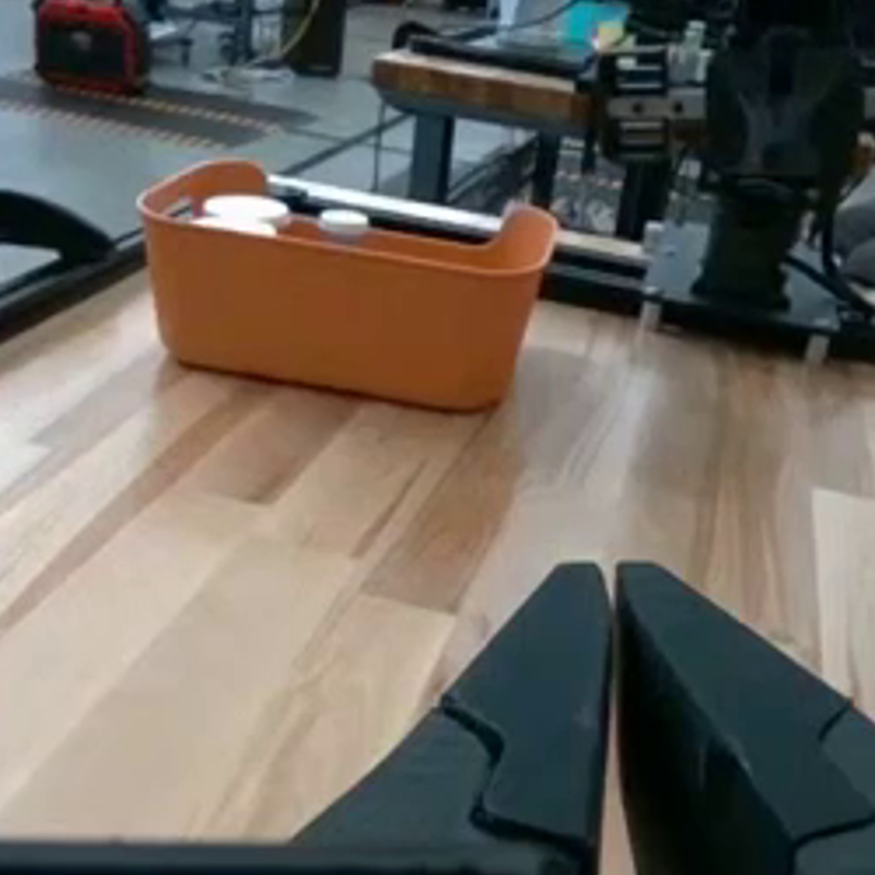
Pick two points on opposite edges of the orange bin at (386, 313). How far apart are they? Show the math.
Actual size ≈ 18.0 cm
Edges: (150, 254), (527, 314)
Size in pixels = √((527 − 150)² + (314 − 254)²) = 382 px
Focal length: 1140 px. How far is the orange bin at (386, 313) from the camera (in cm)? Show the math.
Depth = focal length × actual size ÷ size in pixels = 1140 × 18.0 ÷ 382 = 53.7 cm
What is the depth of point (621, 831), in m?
0.311
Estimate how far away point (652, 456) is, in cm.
54.6
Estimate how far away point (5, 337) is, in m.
0.566
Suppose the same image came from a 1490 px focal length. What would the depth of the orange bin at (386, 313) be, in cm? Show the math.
Depth = focal length × actual size ÷ size in pixels = 1490 × 18.0 ÷ 382 = 70.2 cm
